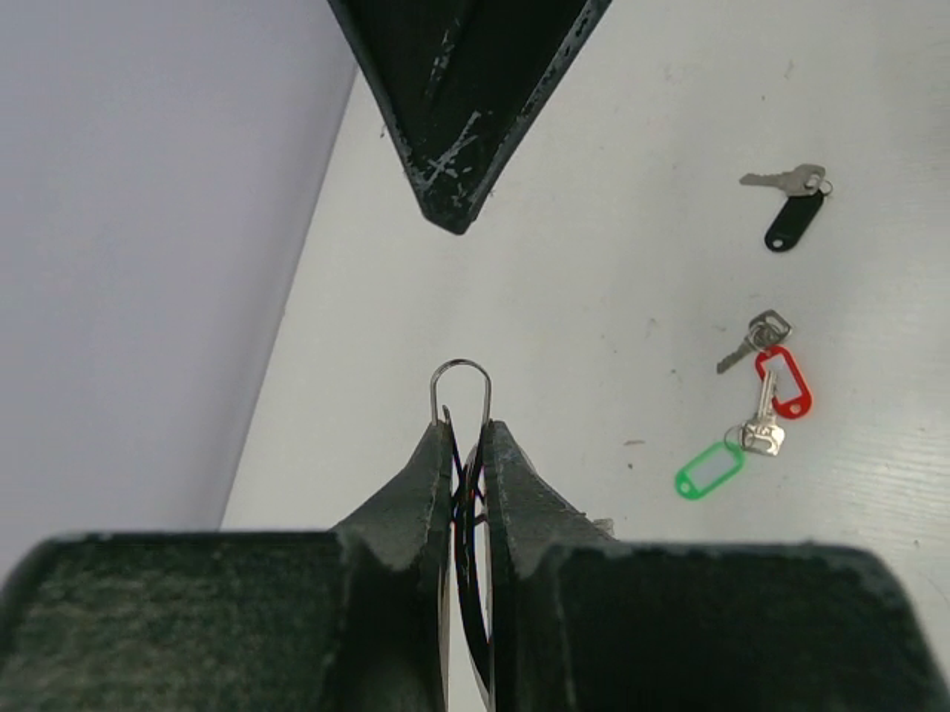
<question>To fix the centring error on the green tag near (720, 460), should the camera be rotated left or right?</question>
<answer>right</answer>
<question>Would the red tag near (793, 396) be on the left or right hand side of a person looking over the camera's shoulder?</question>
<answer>right</answer>
